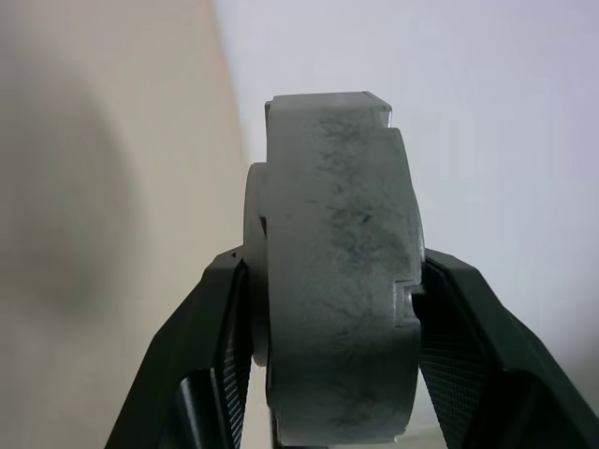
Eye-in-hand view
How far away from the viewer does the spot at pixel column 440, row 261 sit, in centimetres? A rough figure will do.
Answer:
That's 8 cm.
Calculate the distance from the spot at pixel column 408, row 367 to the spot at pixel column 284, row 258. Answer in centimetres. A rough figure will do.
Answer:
About 3 cm.
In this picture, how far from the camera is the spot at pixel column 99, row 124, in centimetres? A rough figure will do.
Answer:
The camera is 18 cm from the spot at pixel column 99, row 124.
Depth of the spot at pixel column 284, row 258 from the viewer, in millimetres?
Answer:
Roughly 71 mm from the viewpoint.
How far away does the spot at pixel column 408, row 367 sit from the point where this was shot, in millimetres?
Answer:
70 mm.
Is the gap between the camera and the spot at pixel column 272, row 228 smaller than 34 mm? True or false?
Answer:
False
